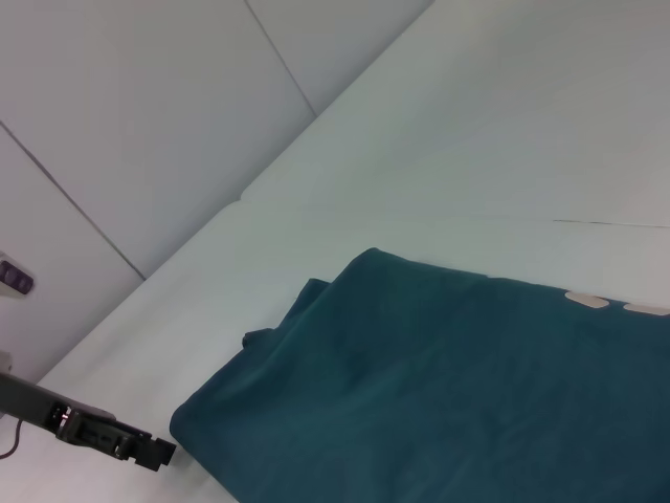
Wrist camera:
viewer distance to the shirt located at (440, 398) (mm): 436
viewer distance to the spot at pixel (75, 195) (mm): 873
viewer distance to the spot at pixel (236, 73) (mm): 981
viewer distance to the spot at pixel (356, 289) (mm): 578
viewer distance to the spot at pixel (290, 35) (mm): 1024
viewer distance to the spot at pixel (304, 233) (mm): 757
